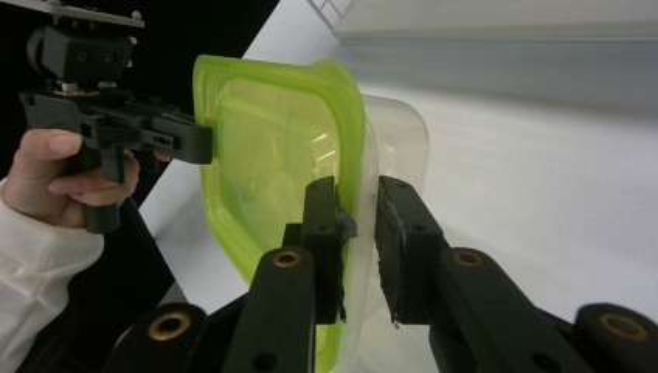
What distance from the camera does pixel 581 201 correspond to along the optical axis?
15.6cm

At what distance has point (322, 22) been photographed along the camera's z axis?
0.379 m

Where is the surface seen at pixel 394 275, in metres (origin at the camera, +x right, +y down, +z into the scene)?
(0.015, 0.021, 0.078)

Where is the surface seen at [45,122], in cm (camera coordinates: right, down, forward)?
(-17.7, -4.0, 21.0)

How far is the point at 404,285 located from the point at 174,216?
372mm

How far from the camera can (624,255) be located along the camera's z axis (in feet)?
0.454

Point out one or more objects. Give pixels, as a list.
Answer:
- clear container (399, 143)

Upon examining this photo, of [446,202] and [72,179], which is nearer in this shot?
[446,202]

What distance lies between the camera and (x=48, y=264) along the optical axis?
272mm

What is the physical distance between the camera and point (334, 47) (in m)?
0.340

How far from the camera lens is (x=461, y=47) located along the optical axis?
23.9 cm

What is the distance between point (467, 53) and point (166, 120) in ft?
0.672

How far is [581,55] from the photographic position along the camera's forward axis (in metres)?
0.184

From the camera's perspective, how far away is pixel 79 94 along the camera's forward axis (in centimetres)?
22.3

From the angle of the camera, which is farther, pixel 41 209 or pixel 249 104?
pixel 41 209

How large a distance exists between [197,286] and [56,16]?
8.93 inches

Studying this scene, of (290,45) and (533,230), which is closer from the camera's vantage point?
(533,230)

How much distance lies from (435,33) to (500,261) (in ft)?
0.577
